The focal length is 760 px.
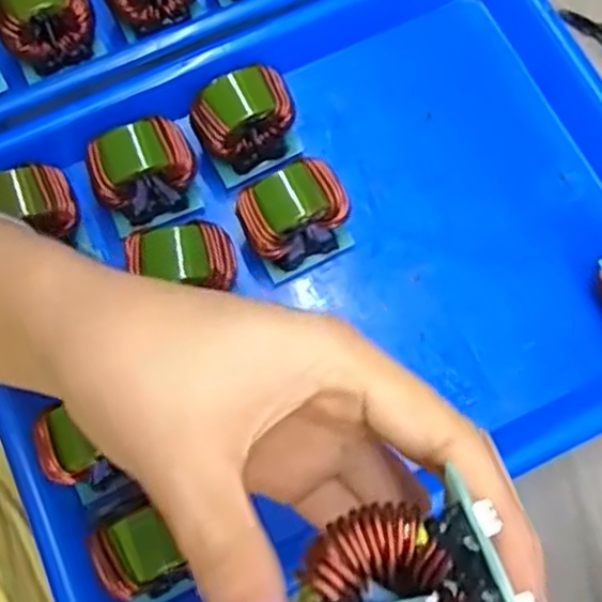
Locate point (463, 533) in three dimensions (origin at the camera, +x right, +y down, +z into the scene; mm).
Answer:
(35, 50, 169)

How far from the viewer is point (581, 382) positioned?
1.192ft

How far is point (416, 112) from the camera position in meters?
0.399

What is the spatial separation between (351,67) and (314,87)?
0.023m

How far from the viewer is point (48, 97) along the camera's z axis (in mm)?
375

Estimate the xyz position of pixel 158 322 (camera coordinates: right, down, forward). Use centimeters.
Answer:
(-3.7, 0.5, 19.7)

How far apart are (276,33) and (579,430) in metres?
0.239

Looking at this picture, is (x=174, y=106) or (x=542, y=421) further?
(x=174, y=106)

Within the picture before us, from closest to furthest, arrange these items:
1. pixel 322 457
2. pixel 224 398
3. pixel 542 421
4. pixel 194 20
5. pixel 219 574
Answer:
pixel 219 574 < pixel 224 398 < pixel 322 457 < pixel 542 421 < pixel 194 20

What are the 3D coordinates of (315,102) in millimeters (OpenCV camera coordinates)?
(8, -108, 403)

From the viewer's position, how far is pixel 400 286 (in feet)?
1.247

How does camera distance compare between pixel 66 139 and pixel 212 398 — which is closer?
pixel 212 398

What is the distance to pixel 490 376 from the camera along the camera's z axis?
0.370 metres

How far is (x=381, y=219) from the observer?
1.264 feet

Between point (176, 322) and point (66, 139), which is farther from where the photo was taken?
point (66, 139)

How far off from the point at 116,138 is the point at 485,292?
195 mm

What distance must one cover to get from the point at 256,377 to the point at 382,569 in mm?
51

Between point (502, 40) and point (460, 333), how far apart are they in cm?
15.8

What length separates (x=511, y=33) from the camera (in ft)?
1.290

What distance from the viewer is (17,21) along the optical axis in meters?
0.361

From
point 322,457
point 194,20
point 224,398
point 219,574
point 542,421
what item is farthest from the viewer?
point 194,20

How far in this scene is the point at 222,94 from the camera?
1.152ft

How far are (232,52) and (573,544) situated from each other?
28.8 centimetres
